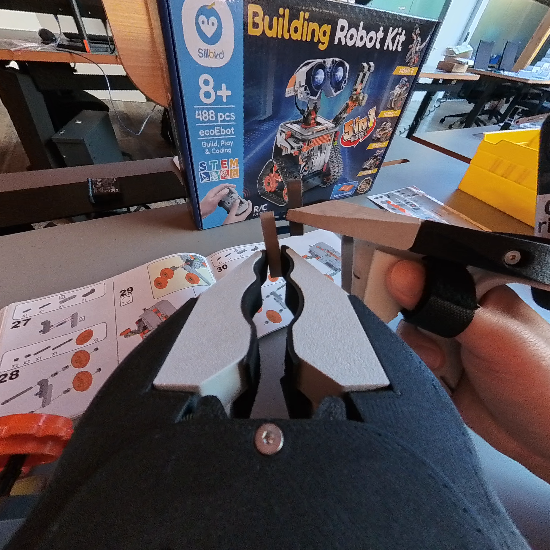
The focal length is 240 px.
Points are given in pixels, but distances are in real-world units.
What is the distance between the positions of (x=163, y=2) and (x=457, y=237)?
0.831ft

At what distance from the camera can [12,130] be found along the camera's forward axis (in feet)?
7.33

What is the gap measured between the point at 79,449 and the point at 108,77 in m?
1.63

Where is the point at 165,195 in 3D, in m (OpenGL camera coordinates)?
(-0.172, 0.124, -0.375)

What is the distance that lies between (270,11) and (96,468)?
1.012 ft

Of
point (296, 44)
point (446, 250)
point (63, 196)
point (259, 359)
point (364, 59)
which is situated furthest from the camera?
point (63, 196)

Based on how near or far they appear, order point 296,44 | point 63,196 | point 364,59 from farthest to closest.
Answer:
point 63,196, point 364,59, point 296,44

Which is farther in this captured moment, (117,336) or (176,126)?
(176,126)

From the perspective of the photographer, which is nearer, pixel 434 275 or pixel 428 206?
pixel 434 275

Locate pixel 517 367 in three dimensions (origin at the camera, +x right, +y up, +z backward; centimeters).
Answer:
(10.7, -4.1, -10.5)

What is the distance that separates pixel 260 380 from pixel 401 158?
0.64m

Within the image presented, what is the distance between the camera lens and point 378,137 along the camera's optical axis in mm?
358

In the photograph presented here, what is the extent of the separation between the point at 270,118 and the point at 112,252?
237 mm

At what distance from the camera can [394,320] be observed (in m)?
0.25

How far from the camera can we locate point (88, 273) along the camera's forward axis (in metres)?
0.26

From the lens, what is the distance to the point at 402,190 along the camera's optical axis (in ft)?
1.52

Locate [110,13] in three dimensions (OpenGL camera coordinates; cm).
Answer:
(-16.1, 25.5, -23.2)

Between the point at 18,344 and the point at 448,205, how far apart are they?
2.010ft

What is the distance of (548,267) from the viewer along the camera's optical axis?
0.312 feet

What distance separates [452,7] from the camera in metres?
4.27

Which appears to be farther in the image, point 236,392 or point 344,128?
point 344,128

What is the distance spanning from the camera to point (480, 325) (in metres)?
0.11

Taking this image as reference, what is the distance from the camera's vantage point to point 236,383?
71 millimetres
